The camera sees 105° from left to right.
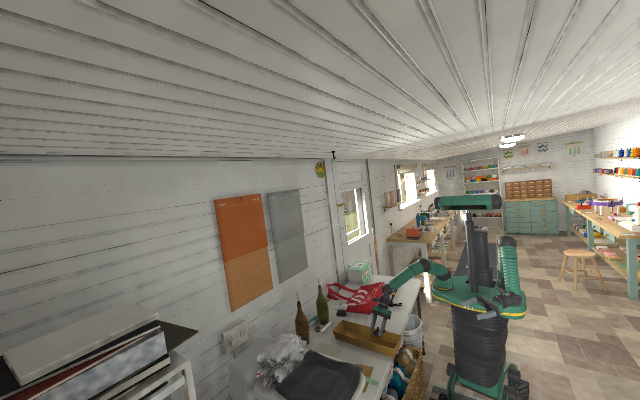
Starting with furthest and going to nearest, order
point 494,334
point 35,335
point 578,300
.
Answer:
point 578,300
point 494,334
point 35,335

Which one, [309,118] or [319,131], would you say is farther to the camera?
[319,131]

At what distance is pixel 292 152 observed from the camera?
1747 mm

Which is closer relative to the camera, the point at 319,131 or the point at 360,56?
the point at 360,56

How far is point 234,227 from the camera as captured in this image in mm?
1509

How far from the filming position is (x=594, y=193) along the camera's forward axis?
5.201 meters

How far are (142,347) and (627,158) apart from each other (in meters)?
5.838

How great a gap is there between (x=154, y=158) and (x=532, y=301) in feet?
13.587

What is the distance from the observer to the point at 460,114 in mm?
1479

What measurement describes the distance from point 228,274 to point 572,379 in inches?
108.04

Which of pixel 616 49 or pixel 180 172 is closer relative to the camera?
pixel 616 49

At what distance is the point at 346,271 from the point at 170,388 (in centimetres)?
189.7

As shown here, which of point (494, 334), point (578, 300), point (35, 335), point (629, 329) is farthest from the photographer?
point (578, 300)

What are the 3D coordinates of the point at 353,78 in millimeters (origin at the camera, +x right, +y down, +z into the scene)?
(98, -354, 718)

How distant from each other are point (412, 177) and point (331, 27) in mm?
4845

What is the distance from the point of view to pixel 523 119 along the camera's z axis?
7.053 ft

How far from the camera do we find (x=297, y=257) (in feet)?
6.467

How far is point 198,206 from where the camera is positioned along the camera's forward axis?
1.353m

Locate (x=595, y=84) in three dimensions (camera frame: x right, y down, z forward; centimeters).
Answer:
(148.7, -62.3, 132.9)

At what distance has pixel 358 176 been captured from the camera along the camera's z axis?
2.983 meters

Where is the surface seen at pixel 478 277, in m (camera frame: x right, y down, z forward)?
(1.179, 0.576, 1.832)

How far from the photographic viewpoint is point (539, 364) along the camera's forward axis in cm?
210.9

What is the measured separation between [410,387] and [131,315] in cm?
173.1
